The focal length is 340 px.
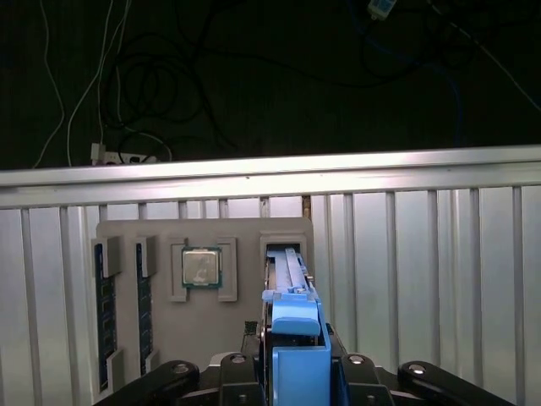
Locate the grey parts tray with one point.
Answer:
[244,233]

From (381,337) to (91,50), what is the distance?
131.7 centimetres

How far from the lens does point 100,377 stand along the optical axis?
295 millimetres

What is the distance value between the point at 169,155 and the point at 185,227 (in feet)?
2.977

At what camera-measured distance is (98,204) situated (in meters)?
0.326

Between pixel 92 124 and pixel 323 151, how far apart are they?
2.681 ft

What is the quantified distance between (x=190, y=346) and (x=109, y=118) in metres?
1.077

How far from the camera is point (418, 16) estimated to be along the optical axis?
43.93 inches

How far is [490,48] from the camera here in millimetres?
1119

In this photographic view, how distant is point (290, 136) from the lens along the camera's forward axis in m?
1.140

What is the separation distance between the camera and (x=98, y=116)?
117.3cm

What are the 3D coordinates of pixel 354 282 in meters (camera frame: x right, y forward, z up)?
(0.081, 0.322, -0.072)

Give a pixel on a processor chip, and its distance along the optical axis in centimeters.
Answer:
(200, 267), 30.5 centimeters

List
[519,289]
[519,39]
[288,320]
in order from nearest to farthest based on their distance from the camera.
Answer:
[288,320], [519,289], [519,39]

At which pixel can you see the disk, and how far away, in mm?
(294, 325), 124 mm

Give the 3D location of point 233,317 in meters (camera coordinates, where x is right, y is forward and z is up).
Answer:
(-0.035, 0.318, -0.105)

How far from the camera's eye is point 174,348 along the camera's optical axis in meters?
0.323

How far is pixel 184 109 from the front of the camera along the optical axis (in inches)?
45.43

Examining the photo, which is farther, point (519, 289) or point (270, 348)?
point (519, 289)

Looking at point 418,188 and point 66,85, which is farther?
point 66,85
